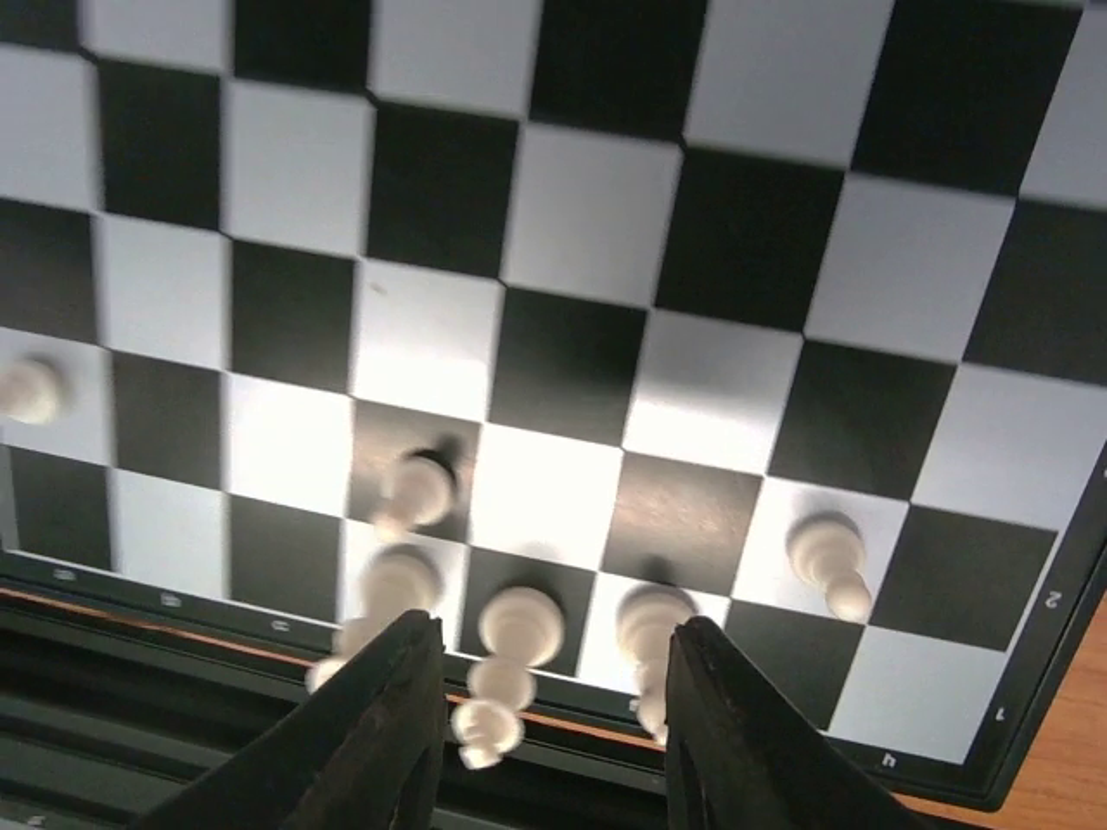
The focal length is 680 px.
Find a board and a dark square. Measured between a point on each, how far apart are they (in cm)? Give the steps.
Board: pixel (710, 275), depth ≈ 13.7 cm
Dark square: pixel (751, 217), depth ≈ 13.3 cm
Gap in the image plane ≈ 1.3 cm
Depth gap = 13.7 - 13.3 = 0.4 cm
Straight-line distance = √(gap in the image plane² + depth gap²) = √(1.3² + 0.4²) = 1.4 cm
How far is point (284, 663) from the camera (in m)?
0.23
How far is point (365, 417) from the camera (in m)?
0.16
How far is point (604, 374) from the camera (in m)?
0.15
